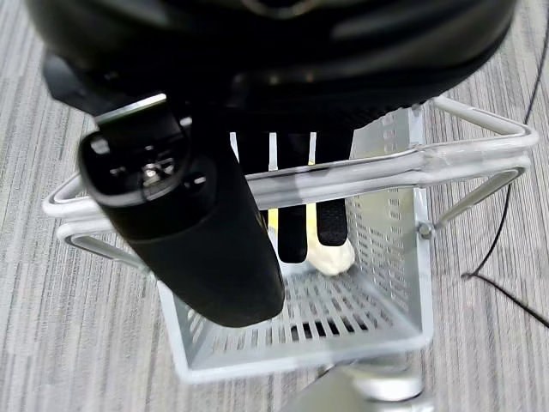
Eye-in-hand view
the spot at (x=51, y=398) depth estimate: 68.1 cm
viewer distance to the spot at (x=311, y=342): 31.0 cm
camera range to the spot at (x=515, y=348): 53.6 cm
closest to lens, the spot at (x=389, y=290) or the spot at (x=8, y=320): the spot at (x=389, y=290)
farther from lens, the spot at (x=421, y=206) or the spot at (x=125, y=236): the spot at (x=421, y=206)
